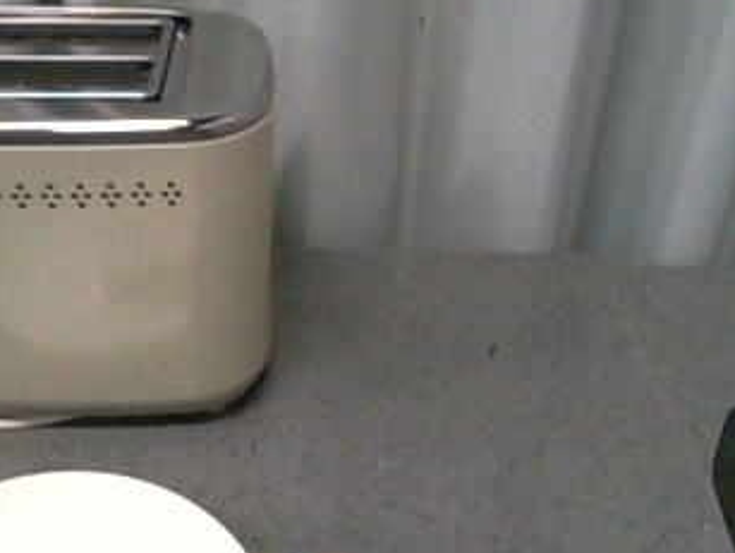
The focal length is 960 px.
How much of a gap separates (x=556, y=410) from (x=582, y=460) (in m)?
0.04

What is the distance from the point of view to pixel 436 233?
2.344 ft

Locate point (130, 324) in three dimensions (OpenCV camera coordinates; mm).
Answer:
(-116, 24, 460)

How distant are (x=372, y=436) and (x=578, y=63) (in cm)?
26.7

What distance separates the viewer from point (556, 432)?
1.739 ft

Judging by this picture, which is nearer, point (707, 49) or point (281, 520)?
point (281, 520)

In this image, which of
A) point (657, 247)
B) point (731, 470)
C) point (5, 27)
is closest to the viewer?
point (731, 470)

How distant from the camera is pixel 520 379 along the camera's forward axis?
22.30 inches

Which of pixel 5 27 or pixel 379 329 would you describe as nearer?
pixel 5 27

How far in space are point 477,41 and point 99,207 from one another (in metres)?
0.30

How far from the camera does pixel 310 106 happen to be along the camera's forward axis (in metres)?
0.62

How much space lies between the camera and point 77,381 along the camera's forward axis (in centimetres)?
47.7

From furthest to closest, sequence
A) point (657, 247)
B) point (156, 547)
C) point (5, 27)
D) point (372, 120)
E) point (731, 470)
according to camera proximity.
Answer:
1. point (657, 247)
2. point (372, 120)
3. point (5, 27)
4. point (156, 547)
5. point (731, 470)

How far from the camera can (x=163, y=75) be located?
0.44 m

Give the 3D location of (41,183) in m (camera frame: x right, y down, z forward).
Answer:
(-0.145, -0.041, 0.409)

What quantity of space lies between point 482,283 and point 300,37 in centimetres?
20.0

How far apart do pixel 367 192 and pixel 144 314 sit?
0.26 metres

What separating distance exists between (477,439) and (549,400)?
0.06 metres

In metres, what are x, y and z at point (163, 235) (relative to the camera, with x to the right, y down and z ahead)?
(-0.094, -0.019, 0.435)

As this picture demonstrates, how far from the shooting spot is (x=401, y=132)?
67.7cm

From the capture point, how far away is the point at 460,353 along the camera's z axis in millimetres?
581

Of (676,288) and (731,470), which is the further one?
(676,288)

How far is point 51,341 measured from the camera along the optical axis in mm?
460
